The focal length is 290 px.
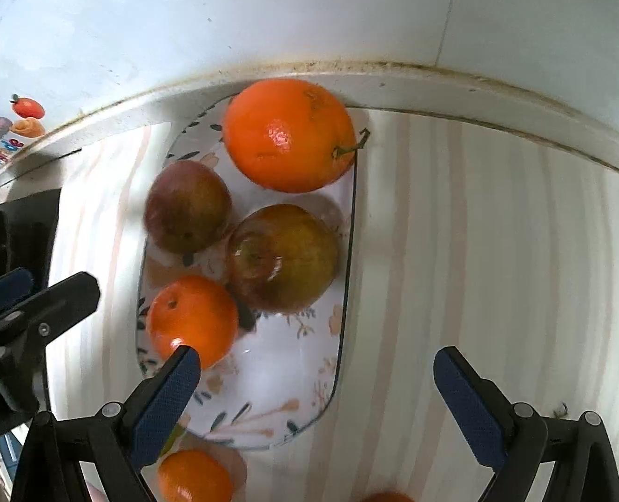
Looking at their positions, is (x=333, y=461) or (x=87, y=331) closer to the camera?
(x=333, y=461)

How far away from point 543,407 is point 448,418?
0.094 m

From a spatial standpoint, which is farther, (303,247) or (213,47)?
(213,47)

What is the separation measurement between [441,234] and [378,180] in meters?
0.062

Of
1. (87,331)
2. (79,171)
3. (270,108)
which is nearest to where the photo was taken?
(270,108)

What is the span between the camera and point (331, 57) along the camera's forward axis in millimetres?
185

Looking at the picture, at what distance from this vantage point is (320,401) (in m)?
0.163

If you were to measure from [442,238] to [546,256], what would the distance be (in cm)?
9.8

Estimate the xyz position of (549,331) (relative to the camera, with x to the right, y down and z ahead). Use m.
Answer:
(0.193, 0.062, 0.164)

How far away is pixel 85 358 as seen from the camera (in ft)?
0.755

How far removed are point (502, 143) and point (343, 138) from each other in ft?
0.514

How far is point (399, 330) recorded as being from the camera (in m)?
0.187

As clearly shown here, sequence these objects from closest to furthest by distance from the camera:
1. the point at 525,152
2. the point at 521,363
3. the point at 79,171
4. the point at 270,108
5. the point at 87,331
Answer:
1. the point at 270,108
2. the point at 521,363
3. the point at 525,152
4. the point at 87,331
5. the point at 79,171

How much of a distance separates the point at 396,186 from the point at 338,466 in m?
0.221

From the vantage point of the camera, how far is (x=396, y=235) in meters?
0.200

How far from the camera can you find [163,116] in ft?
0.810

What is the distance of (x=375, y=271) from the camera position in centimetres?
19.8

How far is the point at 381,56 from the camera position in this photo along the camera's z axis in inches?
6.90

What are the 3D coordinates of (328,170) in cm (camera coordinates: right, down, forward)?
(1.1, -4.6, 16.1)

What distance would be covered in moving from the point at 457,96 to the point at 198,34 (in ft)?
0.671

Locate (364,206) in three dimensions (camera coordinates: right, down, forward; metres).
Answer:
(0.040, -0.033, 0.207)

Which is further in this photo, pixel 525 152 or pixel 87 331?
pixel 87 331

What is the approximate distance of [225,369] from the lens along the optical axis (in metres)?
0.195
